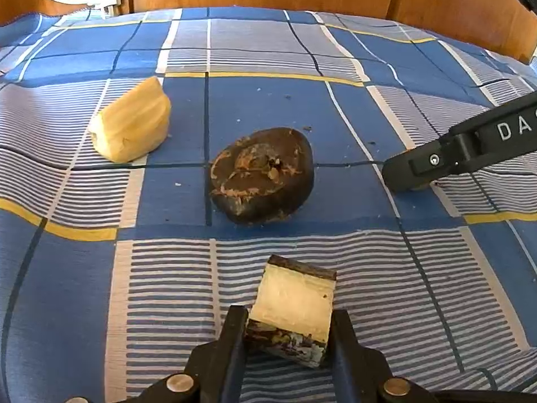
> Nudge the pale yellow wedge a little rightward in the picture: are the dark round fruit located at (261, 174) and the pale yellow wedge then further apart or closer together?
closer together
> Swinging the camera right or left would put the pale yellow wedge closer to the centre of view. Which is it?
left
